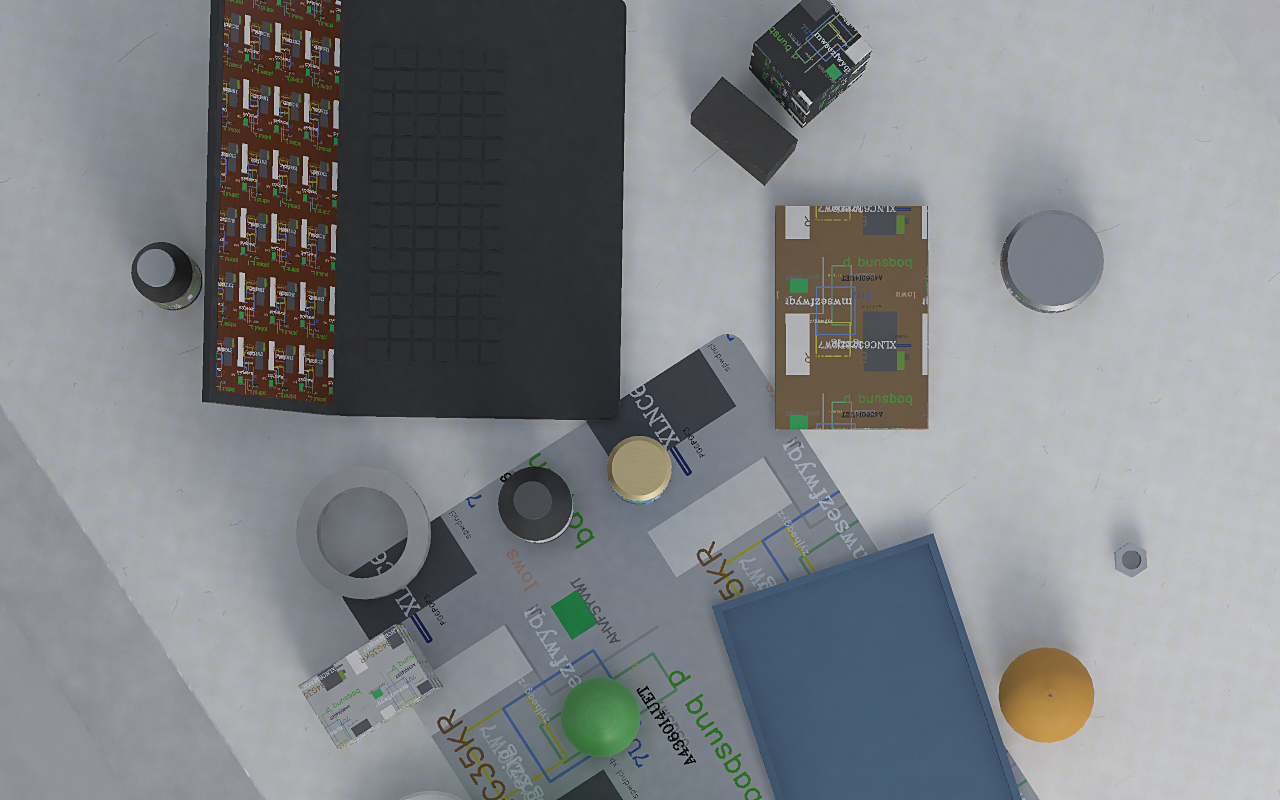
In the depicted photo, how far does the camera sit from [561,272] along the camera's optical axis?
4122 millimetres

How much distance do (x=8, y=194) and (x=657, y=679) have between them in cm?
68.3

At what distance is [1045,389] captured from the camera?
4129 mm

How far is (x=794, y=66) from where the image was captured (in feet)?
12.995

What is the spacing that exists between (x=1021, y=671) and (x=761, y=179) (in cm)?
46.5

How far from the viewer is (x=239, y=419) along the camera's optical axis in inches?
162.53

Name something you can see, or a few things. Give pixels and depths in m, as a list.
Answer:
- ball (600, 717): 4.048 m
- box (370, 686): 3.942 m

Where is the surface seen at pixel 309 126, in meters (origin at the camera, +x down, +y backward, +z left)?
(-0.227, -4.072, 0.274)

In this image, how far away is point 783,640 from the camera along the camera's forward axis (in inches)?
162.02

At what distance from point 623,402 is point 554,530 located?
191 millimetres

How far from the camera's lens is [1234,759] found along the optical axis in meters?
4.114

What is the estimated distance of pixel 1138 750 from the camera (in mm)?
4114

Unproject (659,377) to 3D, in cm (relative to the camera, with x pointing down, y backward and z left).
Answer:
(-1.9, -412.9, -1.6)

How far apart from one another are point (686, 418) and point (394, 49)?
396 mm

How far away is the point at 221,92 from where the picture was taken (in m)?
3.936
